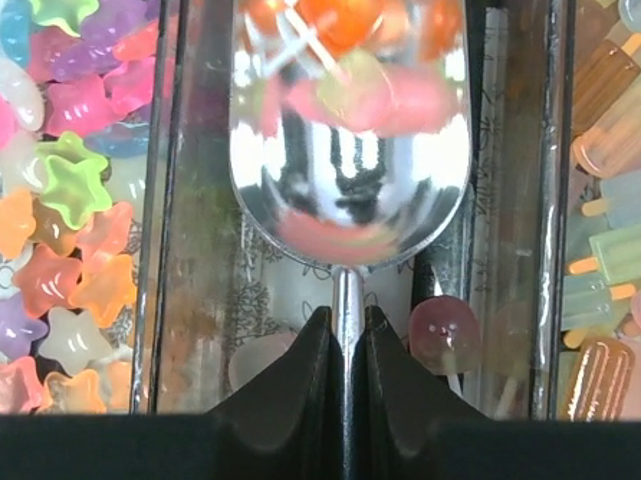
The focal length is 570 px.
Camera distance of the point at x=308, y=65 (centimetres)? 13.5
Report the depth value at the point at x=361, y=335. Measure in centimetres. 12.1
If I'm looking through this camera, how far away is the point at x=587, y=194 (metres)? 0.154
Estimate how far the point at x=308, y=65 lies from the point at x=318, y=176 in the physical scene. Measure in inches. 1.1
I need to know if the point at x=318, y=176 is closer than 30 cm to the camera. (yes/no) yes
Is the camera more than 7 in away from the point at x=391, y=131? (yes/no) no
